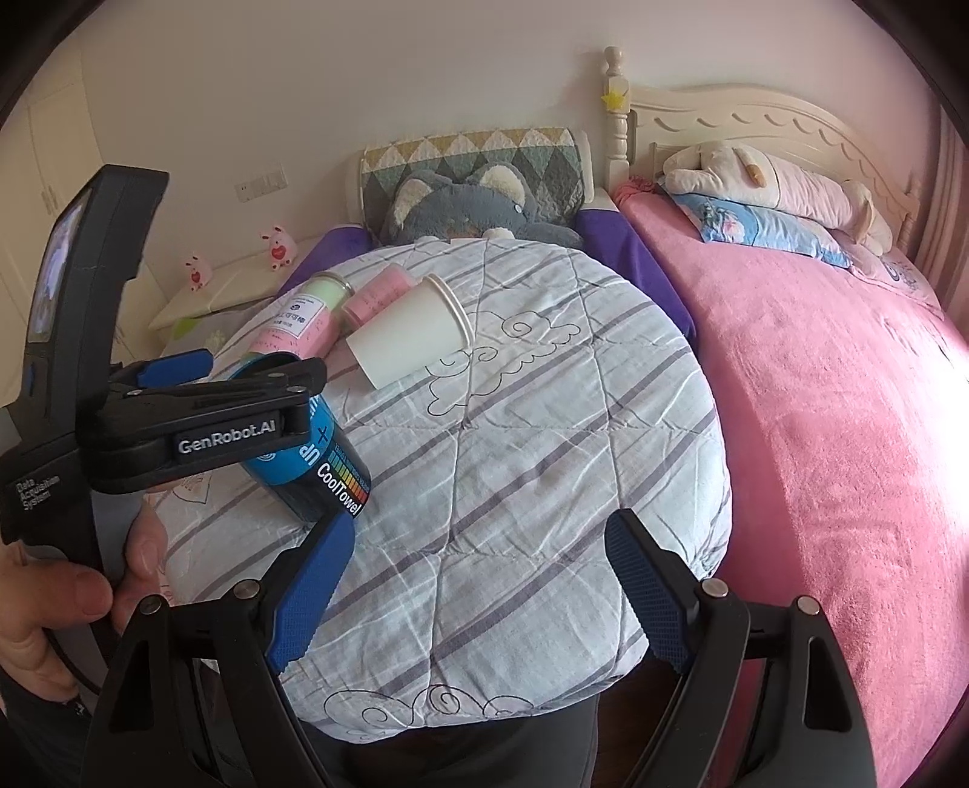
From the camera's viewpoint, the closer of the white paper cup at (425, 327) and the grey plush at (466, 209) is the white paper cup.
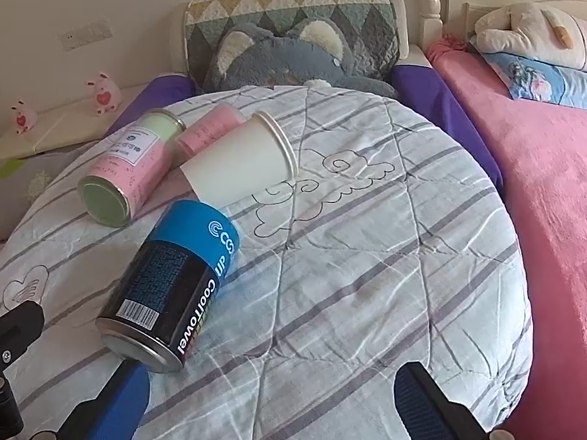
From the camera's viewpoint, the closer of the striped quilt at (366, 267) and the grey plush at (314, 53) is the striped quilt.
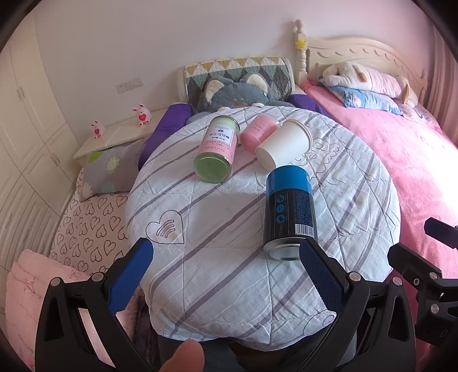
From the camera's viewpoint, the closer of the pink jar at (264, 124) and the striped quilt at (210, 283) is the striped quilt.
